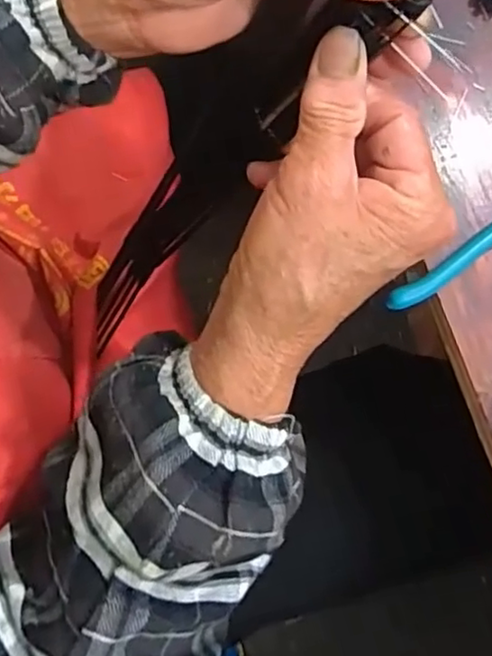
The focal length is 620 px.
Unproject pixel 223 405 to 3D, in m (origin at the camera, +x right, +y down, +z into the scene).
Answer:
(-0.008, 0.027, 0.242)

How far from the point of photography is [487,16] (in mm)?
319

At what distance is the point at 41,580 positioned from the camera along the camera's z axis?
0.925ft

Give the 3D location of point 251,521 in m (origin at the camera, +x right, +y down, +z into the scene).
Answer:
(0.003, 0.066, 0.237)

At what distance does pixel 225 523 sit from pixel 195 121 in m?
0.429

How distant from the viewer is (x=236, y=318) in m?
0.234

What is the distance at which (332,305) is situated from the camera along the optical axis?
0.224m

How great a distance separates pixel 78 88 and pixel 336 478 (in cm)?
30.8

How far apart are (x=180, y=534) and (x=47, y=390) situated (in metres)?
0.175

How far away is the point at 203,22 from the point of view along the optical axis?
0.697ft

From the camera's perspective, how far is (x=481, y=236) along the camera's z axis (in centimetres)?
29.7

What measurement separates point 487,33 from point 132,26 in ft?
0.705

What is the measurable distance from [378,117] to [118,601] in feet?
0.679

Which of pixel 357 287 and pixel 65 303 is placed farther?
pixel 65 303

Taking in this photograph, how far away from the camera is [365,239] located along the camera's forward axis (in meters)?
0.216

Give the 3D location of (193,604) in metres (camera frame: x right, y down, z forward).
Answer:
(-0.020, 0.105, 0.267)

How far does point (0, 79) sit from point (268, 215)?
0.345 feet

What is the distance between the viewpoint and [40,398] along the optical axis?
36.4 centimetres

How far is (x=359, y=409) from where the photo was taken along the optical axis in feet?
1.531

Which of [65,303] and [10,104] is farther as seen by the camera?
[65,303]
